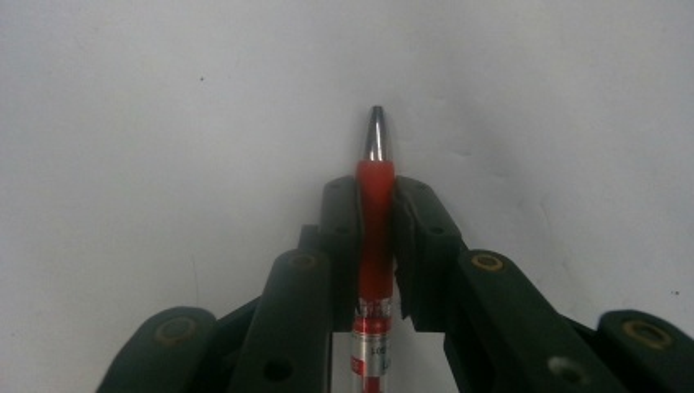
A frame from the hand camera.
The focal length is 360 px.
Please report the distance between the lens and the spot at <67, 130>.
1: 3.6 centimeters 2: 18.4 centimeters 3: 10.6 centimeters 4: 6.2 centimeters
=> 3: 10.6 centimeters
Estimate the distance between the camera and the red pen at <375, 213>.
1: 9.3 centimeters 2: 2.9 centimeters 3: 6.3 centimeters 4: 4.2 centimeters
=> 1: 9.3 centimeters
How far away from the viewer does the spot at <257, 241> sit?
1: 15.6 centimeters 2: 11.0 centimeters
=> 2: 11.0 centimeters
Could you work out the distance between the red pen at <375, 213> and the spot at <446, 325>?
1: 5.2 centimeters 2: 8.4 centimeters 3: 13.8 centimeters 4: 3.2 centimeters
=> 4: 3.2 centimeters
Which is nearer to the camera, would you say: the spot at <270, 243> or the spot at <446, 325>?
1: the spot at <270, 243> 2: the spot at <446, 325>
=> 2: the spot at <446, 325>
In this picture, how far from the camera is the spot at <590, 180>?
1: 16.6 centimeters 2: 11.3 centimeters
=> 2: 11.3 centimeters
